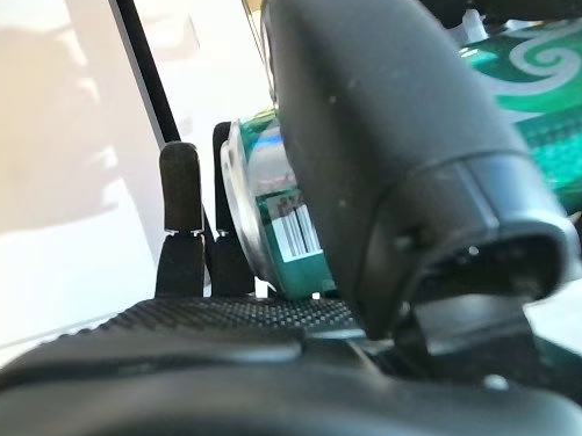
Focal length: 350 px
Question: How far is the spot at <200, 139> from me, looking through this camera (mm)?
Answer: Roughly 261 mm.

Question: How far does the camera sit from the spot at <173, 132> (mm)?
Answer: Roughly 274 mm.

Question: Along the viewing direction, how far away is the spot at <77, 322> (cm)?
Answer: Roughly 29.7 cm.

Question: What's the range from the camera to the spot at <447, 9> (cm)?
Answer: Roughly 16.2 cm.

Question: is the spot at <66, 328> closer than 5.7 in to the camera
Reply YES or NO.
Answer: NO.

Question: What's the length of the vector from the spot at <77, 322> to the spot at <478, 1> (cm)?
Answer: Roughly 35.3 cm.

